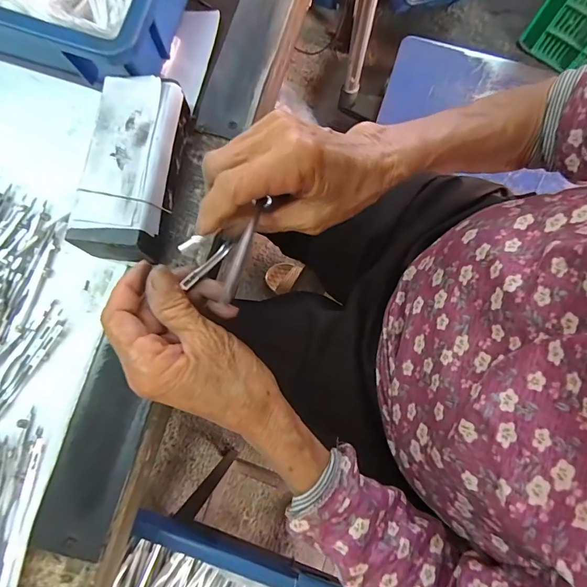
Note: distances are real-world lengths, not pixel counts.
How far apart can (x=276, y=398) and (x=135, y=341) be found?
8.4cm

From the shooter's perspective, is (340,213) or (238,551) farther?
(238,551)

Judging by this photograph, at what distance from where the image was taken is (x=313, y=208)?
0.215 metres

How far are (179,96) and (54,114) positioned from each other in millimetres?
140

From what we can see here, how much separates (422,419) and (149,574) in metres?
0.343

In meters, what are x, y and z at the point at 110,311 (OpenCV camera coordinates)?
(-0.099, 0.010, 0.203)

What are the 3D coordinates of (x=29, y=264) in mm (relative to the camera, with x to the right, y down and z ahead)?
(-223, -25, 316)

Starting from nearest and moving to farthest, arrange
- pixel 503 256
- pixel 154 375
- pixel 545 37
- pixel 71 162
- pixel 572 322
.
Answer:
pixel 154 375, pixel 572 322, pixel 503 256, pixel 71 162, pixel 545 37

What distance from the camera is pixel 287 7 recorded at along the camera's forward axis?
1.276ft

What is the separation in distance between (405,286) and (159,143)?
0.796ft

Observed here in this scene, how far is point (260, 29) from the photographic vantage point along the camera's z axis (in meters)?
0.378

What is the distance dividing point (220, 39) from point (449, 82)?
2.861 feet

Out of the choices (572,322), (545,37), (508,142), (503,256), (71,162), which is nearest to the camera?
(572,322)

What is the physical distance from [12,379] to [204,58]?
335 millimetres

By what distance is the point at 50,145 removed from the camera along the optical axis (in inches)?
13.96

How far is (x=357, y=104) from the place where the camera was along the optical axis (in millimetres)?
1066

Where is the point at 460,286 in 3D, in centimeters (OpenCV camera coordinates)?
(12.4, -0.5, 27.8)

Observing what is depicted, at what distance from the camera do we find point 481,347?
26.2 centimetres

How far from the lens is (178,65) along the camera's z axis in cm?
37.6

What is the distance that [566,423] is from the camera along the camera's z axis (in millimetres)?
197

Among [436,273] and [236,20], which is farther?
[236,20]

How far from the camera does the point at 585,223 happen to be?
0.244 meters

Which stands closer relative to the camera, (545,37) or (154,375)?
(154,375)
